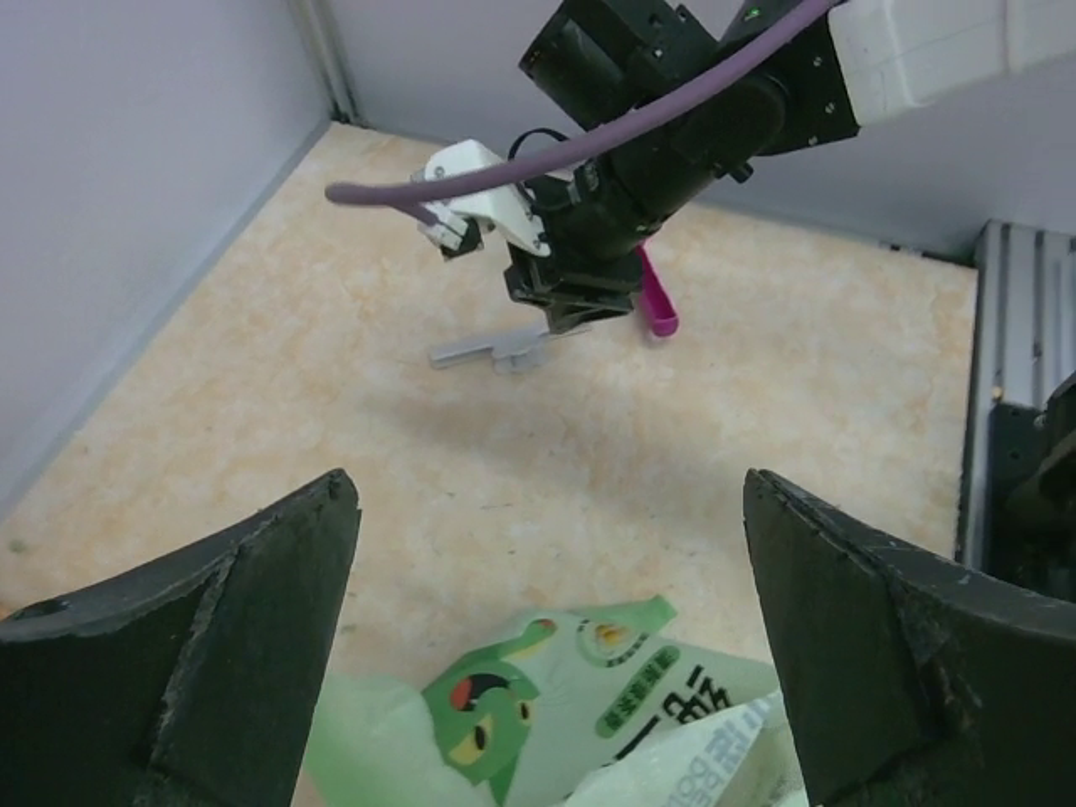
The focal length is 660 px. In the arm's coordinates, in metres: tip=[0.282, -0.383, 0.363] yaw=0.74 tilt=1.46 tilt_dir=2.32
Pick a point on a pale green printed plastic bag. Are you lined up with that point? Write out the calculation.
Pale green printed plastic bag: at (584, 710)
Spot straight below the gripper: (587, 680)
Gap right in the image ~ -0.002 m
Gap up in the image ~ -0.014 m
Image right, in the arm's axes = (cos(yaw), sin(yaw)) = (cos(0.74), sin(0.74)) = (0.738, 0.674)
Image up, in the arm's axes = (-sin(yaw), cos(yaw)) = (-0.674, 0.738)
Move = gap right * image right + gap up * image up = -0.002 * (0.738, 0.674) + (-0.014) * (-0.674, 0.738) = (0.008, -0.012) m
Target = tip + move = (0.282, -0.383) + (0.008, -0.012) = (0.290, -0.395) m
Length of the move = sqrt(0.008**2 + (-0.012)**2) = 0.014 m
Lined up (within 0.02 m)? 0.014 < 0.02, so yes
